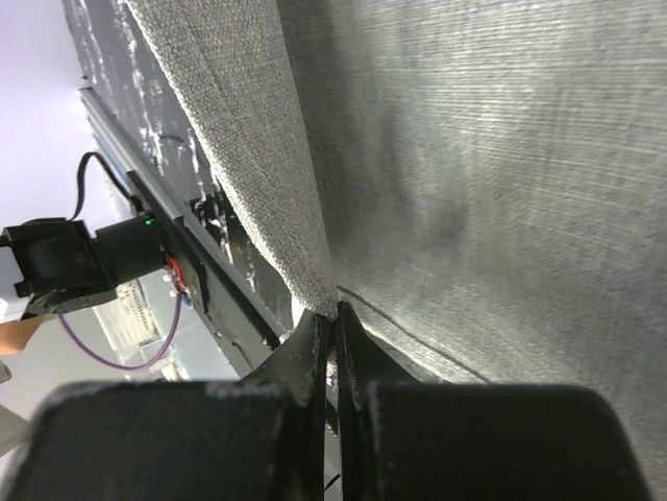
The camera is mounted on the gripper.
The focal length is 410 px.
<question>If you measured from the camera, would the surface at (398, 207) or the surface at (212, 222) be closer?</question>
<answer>The surface at (398, 207).</answer>
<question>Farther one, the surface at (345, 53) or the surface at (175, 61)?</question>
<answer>The surface at (345, 53).</answer>
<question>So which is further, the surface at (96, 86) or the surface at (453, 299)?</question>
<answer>The surface at (96, 86).</answer>
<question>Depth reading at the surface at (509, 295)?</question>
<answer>12.2 centimetres.</answer>
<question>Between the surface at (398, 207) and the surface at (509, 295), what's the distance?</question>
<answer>4.8 centimetres.</answer>
